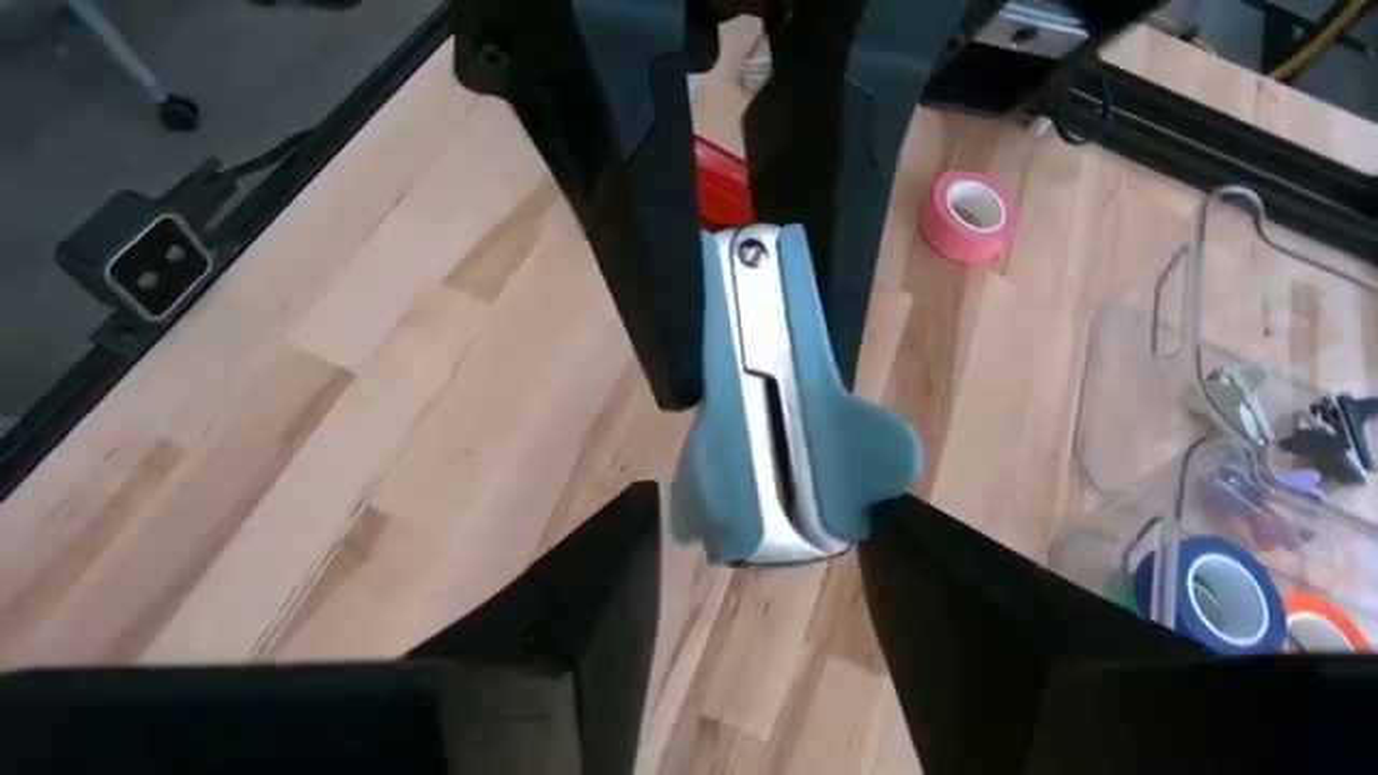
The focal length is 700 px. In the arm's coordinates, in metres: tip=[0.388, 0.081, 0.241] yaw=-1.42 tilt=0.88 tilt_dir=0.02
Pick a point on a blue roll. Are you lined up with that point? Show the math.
Blue roll: pixel (1232, 616)
Going straight down, the gripper lands at: (766, 508)
Gap right in the picture ≈ 0.286 m
Gap up in the picture ≈ 0.033 m (measured parallel to the ground, though from here the point appears below the landing spot)
Picture right, in the arm's axes = (cos(yaw), sin(yaw)) = (cos(-1.42), sin(-1.42)) = (0.150, -0.989)
Picture up, in the arm's axes = (-sin(yaw), cos(yaw)) = (0.989, 0.150)
Move = gap right × picture right + gap up × picture up = 0.286 × (0.150, -0.989) + 0.033 × (0.989, 0.150) = (0.076, -0.278) m
New position = tip + move = (0.388, 0.081) + (0.076, -0.278) = (0.464, -0.197) m
Length of the move = √(0.076² + (-0.278)²) = 0.288 m
Lined up (within 0.02 m)? 0.288 ≥ 0.02, so no
